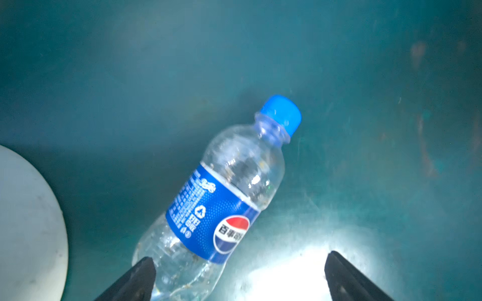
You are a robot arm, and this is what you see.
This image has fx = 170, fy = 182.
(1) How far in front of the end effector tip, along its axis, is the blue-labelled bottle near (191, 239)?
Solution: 8 millimetres
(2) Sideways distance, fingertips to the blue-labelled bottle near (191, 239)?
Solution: 28 millimetres left
